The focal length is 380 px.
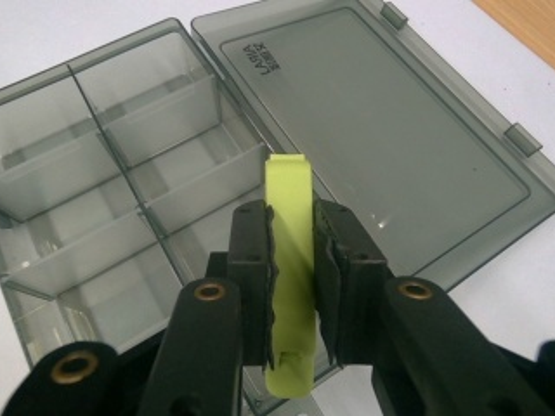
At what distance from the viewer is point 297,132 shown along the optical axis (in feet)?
0.730

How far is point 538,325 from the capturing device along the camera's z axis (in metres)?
0.196

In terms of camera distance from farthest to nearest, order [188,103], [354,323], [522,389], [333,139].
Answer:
1. [333,139]
2. [188,103]
3. [354,323]
4. [522,389]

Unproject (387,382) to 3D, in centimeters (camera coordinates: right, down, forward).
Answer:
(2.0, 3.1, 6.8)

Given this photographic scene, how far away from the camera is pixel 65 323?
18.0cm

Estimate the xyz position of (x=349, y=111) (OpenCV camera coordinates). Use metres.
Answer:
(0.043, -0.059, 0.232)

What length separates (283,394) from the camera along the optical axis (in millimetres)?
87

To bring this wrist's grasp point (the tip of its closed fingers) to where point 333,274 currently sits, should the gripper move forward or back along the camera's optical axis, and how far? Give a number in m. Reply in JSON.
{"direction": "back", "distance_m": 0.036}

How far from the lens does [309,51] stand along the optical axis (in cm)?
24.7

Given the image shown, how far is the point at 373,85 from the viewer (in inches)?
9.48

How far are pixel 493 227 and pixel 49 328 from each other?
9.27 inches

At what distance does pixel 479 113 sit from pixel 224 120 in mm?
155

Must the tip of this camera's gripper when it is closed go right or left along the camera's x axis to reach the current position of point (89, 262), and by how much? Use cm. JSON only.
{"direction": "left", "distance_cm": 9.2}

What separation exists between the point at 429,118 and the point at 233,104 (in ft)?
0.399

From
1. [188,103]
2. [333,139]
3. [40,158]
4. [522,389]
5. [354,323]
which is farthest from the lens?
[333,139]

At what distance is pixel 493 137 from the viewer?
0.754 feet

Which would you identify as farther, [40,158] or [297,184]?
[40,158]

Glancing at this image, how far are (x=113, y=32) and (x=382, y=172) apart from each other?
205mm

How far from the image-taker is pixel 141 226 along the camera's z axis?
174 millimetres

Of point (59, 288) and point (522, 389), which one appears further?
point (59, 288)

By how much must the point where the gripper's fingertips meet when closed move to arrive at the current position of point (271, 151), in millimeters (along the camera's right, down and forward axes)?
(-5, -33, 66)

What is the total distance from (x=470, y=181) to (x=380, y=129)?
5.8cm

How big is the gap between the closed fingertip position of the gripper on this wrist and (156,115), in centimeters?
11.4

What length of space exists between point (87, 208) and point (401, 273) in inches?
6.79

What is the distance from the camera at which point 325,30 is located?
10.05 inches

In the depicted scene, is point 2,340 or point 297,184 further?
point 2,340

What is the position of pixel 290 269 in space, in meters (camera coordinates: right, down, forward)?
(0.003, 0.014, 0.088)
